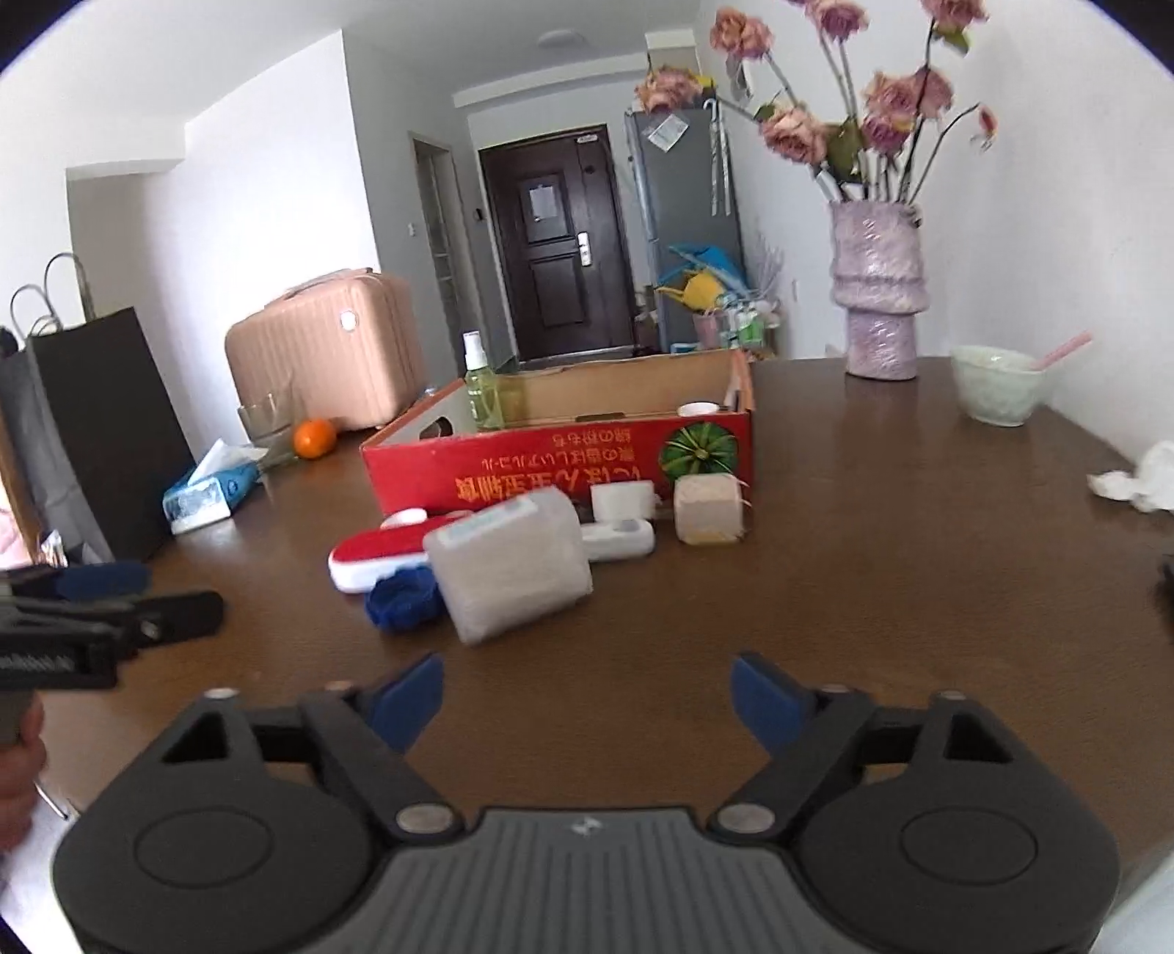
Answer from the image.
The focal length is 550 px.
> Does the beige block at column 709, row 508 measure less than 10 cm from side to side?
yes
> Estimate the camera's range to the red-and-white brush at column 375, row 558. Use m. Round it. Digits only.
0.36
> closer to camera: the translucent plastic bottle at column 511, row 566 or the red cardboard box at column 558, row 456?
translucent plastic bottle
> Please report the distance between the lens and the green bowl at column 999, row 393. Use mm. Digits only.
433
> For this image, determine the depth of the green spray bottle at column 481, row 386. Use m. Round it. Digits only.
0.59
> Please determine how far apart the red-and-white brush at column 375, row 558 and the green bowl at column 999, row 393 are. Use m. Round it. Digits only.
0.60
